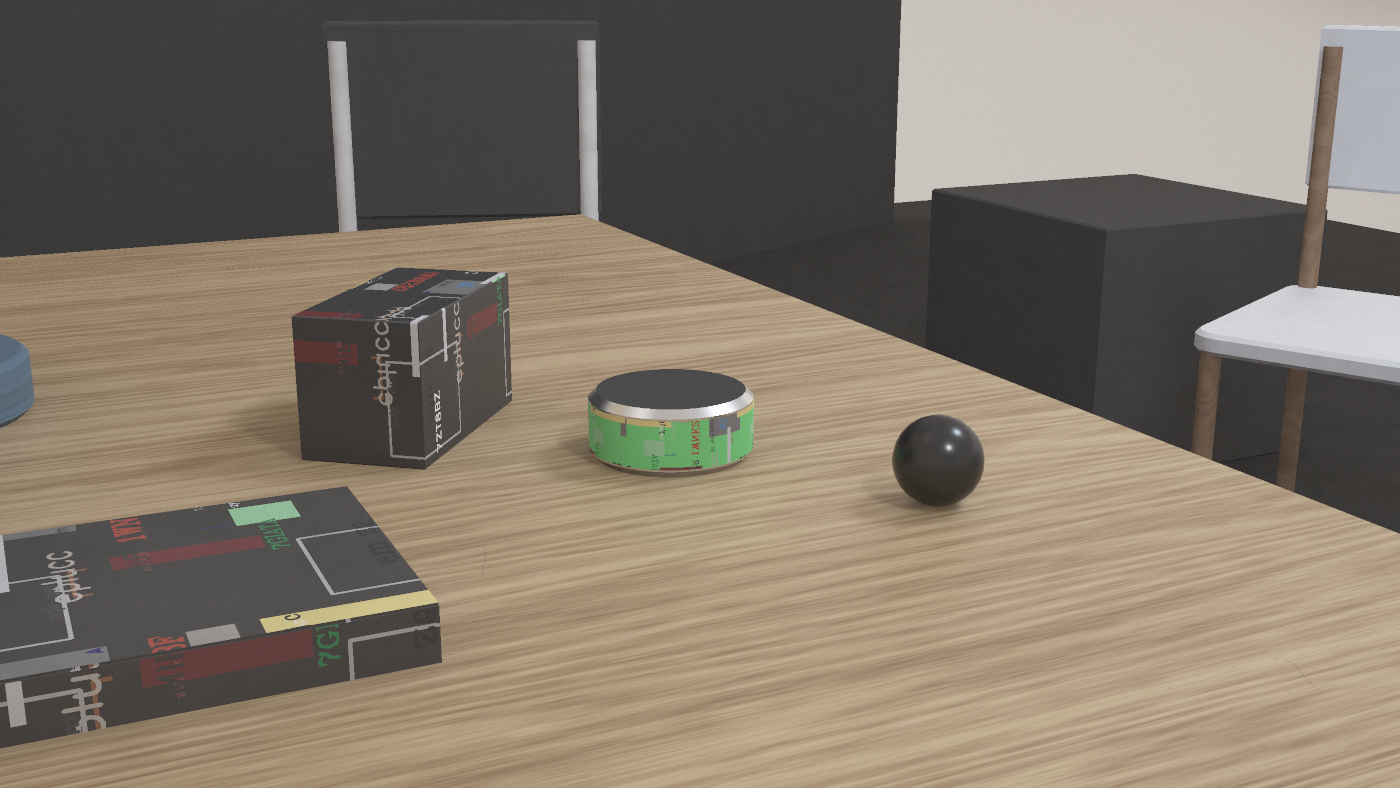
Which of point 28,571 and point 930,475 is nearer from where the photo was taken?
point 28,571

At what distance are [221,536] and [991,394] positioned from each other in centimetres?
46.8

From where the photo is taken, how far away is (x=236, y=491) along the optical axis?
74.5 centimetres

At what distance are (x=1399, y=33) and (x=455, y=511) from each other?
1953mm

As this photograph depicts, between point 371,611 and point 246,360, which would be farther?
point 246,360

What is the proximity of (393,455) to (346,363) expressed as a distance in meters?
0.052

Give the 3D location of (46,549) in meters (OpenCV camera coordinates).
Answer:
(-0.257, 0.061, 0.609)

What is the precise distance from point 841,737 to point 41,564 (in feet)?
1.030

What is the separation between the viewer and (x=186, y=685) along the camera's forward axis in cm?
52.5

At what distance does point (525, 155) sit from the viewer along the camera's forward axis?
243.7 centimetres

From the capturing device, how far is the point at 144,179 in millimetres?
3343

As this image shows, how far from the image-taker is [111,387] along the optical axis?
3.029 ft

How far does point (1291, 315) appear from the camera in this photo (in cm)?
218.5

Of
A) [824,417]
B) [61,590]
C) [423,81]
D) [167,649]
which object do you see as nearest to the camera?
[167,649]

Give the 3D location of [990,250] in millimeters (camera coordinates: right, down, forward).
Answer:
(571, -282, 3045)

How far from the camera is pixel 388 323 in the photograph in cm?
75.9

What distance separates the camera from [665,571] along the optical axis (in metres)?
0.649
